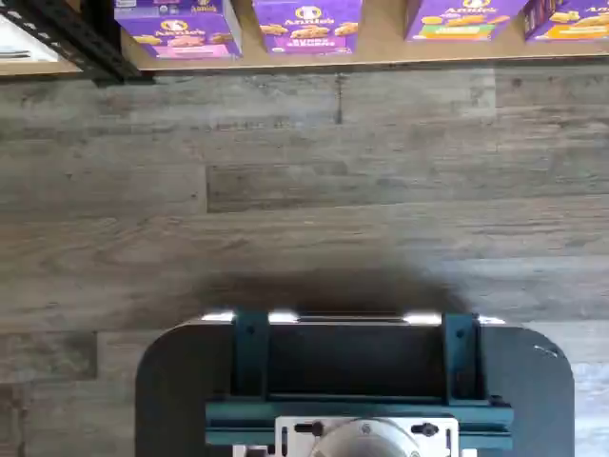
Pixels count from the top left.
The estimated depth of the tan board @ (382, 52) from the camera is 0.923m.
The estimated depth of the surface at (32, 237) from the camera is 1.003m.
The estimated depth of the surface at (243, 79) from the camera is 0.997m.
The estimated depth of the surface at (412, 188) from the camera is 0.987m.
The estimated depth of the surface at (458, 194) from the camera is 0.986m.
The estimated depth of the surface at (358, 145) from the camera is 0.990m.
